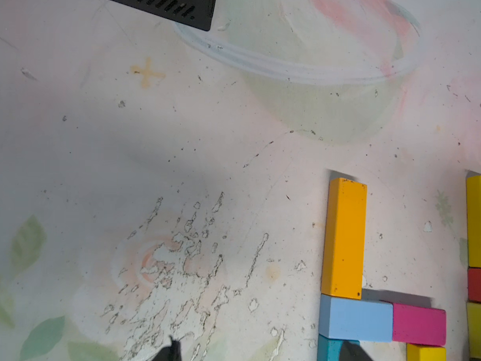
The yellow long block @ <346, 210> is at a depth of 21.8cm.
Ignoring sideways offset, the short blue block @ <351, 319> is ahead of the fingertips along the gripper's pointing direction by 8.0cm.
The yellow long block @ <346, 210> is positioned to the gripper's right.
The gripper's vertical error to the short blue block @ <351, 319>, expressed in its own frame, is 8.7cm down.
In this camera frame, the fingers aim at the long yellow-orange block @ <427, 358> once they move down.
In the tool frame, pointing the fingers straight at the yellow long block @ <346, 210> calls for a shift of 6.9cm to the right and 2.3cm down.
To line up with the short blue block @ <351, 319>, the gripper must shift right.
